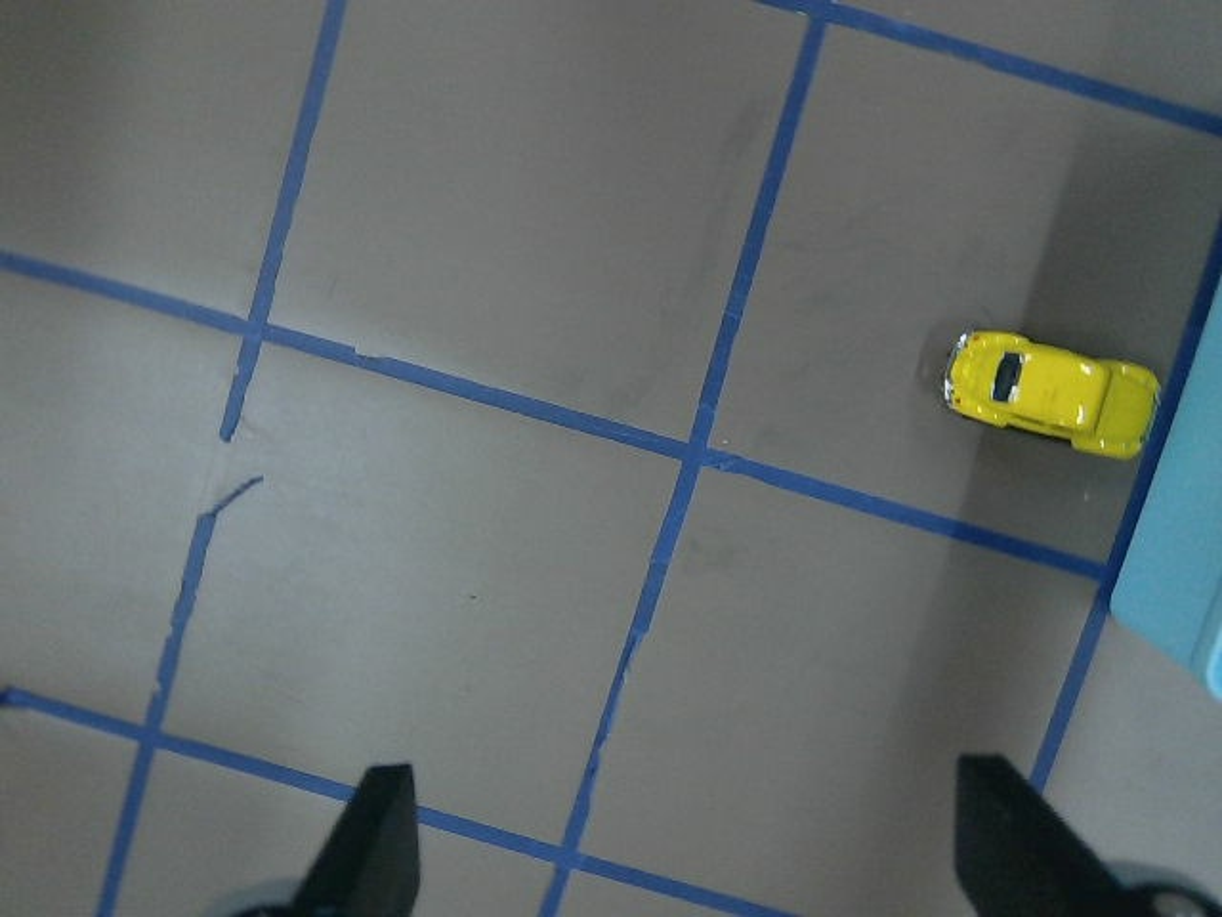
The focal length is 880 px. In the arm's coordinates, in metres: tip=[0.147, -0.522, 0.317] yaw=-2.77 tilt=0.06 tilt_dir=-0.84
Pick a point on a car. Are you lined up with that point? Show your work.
Car: pixel (1007, 381)
Going straight down, the gripper lands at: (652, 542)
Gap right in the picture ≈ 0.182 m
Gap up in the picture ≈ 0.084 m
Picture right, in the arm's axes = (cos(yaw), sin(yaw)) = (cos(-2.77), sin(-2.77)) = (-0.932, -0.363)
Picture up, in the arm's axes = (-sin(yaw), cos(yaw)) = (0.363, -0.932)
Move = gap right × picture right + gap up × picture up = 0.182 × (-0.932, -0.363) + 0.084 × (0.363, -0.932) = (-0.139, -0.144) m
Target = tip + move = (0.147, -0.522) + (-0.139, -0.144) = (0.008, -0.666) m
Length of the move = √((-0.139)² + (-0.144)²) = 0.200 m
Lined up (within 0.02 m)? 0.200 ≥ 0.02, so no
